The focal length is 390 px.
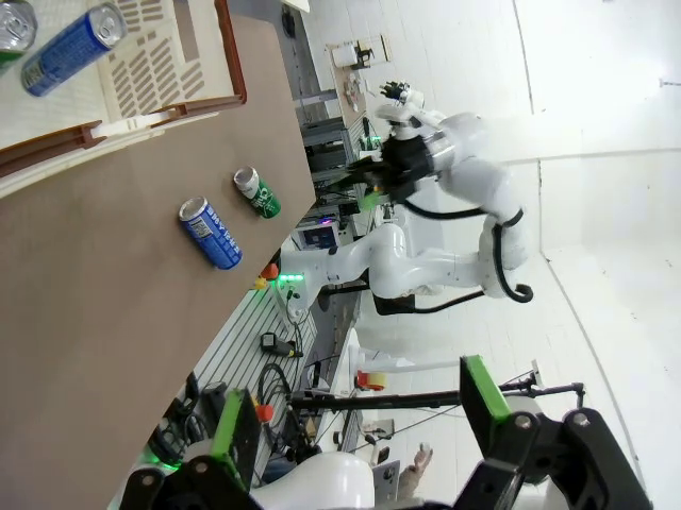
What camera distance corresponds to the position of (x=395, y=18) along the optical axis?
10.354ft

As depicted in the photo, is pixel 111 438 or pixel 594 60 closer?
pixel 111 438

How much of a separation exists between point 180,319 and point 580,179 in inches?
157.79

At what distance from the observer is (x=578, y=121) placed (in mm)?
3082

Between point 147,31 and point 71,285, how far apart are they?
32.6cm

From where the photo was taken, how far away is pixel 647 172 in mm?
3006

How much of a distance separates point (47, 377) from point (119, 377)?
0.128m

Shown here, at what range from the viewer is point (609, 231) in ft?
11.261

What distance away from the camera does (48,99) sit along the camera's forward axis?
0.331m

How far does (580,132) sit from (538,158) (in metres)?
0.535

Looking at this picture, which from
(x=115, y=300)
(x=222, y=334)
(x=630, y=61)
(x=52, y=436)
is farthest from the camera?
(x=630, y=61)

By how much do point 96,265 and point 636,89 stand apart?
4.325 meters

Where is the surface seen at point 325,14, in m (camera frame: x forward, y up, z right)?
(3.306, 2.491, -0.092)

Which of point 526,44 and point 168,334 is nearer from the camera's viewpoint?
point 168,334

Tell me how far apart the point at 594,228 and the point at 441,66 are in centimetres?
234.3

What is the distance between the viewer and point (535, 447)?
92mm

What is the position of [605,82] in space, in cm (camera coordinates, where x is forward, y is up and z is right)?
(277.5, 175.1, 262.9)

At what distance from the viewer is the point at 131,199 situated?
0.504 meters

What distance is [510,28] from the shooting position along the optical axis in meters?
2.887

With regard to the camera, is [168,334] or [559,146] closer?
[168,334]

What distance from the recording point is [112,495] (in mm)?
374

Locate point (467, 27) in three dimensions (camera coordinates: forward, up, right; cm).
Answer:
(300.6, 222.2, 125.4)

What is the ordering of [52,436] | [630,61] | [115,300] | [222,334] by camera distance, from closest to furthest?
[52,436] → [115,300] → [222,334] → [630,61]
